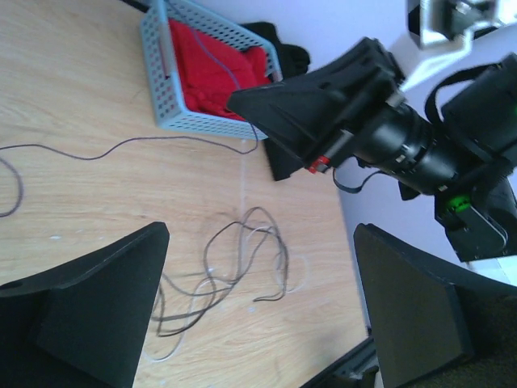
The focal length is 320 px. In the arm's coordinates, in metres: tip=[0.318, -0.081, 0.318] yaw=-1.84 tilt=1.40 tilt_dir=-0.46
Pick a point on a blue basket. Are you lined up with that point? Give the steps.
Blue basket: pixel (173, 116)
Where the gripper would land if lowered straight down: (40, 292)
Gap right in the picture ≈ 0.093 m
Gap up in the picture ≈ 0.259 m
Picture right, in the arm's axes = (cos(yaw), sin(yaw)) = (cos(-1.84), sin(-1.84)) = (-0.266, -0.964)
Picture up, in the arm's axes = (-sin(yaw), cos(yaw)) = (0.964, -0.266)
Move = gap right × picture right + gap up × picture up = 0.093 × (-0.266, -0.964) + 0.259 × (0.964, -0.266) = (0.225, -0.159) m
Goal = tip + move = (0.318, -0.081) + (0.225, -0.159) = (0.543, -0.240) m
Distance to move = √(0.225² + (-0.159)²) = 0.276 m
Lined up (within 0.02 m)? 0.276 ≥ 0.02, so no
